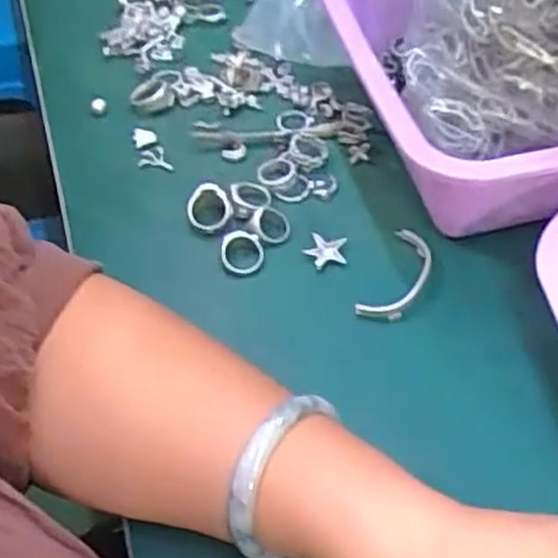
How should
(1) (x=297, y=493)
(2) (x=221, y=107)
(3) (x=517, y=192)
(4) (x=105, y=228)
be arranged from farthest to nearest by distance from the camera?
(2) (x=221, y=107) → (4) (x=105, y=228) → (3) (x=517, y=192) → (1) (x=297, y=493)

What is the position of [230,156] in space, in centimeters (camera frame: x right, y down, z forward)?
(-2.9, -7.4, 48.1)

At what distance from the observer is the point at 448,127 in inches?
16.03

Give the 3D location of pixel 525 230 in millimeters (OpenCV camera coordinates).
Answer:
(144, -29, 439)

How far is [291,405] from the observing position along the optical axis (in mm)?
296

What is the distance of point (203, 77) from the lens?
52.3 cm

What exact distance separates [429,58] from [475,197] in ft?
0.291

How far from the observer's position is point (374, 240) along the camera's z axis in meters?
0.439

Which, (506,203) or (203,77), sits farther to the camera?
(203,77)

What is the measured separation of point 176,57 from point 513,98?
0.252 m

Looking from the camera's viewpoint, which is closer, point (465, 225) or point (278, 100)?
point (465, 225)

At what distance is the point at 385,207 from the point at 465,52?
0.100m

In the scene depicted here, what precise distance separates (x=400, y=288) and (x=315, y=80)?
0.178 metres

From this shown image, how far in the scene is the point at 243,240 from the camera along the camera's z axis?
433mm

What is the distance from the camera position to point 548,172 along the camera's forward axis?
0.361m

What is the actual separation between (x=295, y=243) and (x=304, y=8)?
177mm

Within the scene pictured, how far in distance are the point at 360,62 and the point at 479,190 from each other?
3.71 inches

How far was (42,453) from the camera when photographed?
1.023 feet

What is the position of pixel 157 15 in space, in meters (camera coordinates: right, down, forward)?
(-0.084, -0.187, 0.572)

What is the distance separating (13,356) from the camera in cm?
28.9

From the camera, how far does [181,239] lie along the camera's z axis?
0.446m

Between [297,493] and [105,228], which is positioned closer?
[297,493]

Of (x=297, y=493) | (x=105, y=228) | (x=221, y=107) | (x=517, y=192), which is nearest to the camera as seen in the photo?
(x=297, y=493)
